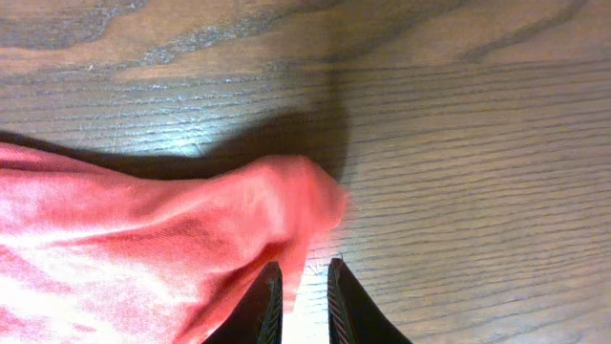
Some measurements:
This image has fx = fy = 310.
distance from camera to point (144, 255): 14.3 centimetres
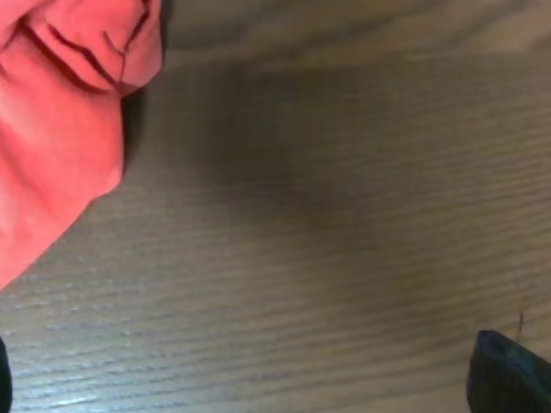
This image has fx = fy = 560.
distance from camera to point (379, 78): 26.2 centimetres
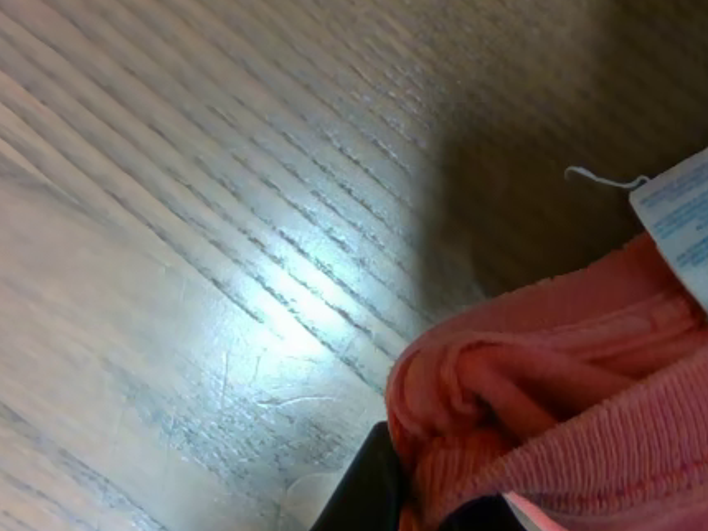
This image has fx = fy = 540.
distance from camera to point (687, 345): 11.3 centimetres
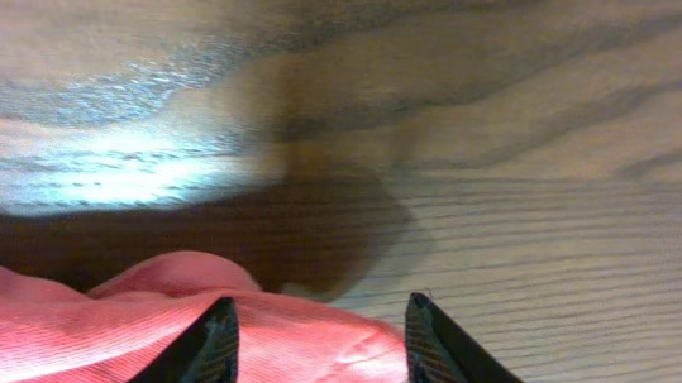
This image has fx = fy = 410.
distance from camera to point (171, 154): 11.2 centimetres
